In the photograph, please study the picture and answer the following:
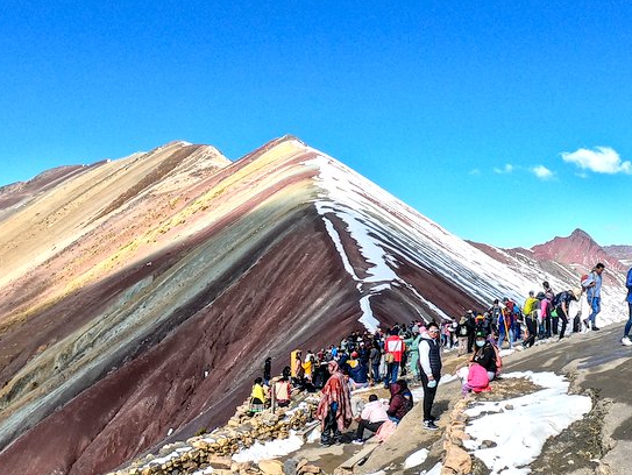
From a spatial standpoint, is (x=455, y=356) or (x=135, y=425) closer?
(x=455, y=356)

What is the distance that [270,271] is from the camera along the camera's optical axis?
1469 inches

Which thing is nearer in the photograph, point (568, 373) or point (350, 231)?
point (568, 373)

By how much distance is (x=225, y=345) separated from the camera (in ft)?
110

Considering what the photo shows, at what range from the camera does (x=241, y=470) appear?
46.1 feet

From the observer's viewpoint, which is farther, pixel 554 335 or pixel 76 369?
pixel 76 369

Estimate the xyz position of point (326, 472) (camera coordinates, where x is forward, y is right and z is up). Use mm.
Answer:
(13463, 233, -4877)

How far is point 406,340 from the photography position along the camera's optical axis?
59.5 ft

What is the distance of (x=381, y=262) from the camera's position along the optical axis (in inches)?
1418

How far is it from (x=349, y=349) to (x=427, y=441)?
30.4 feet

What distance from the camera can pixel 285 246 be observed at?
39246 mm

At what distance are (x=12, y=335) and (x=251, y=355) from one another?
27.9 m

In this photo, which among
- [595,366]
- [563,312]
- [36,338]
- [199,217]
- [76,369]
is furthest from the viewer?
[199,217]

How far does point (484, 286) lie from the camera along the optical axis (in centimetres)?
4643

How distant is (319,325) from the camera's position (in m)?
29.2

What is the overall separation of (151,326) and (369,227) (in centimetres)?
1555

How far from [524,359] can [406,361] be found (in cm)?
314

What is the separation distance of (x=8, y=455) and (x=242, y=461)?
20.3 metres

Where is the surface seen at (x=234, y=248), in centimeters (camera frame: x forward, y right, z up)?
(4372, -540, -81)

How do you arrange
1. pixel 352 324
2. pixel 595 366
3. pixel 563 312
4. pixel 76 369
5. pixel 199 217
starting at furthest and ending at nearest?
pixel 199 217
pixel 76 369
pixel 352 324
pixel 563 312
pixel 595 366

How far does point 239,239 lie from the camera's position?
149 ft

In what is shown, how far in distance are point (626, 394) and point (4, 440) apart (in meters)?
29.8

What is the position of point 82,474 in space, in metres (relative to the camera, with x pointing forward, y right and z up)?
(28.19, -9.97, -10.18)
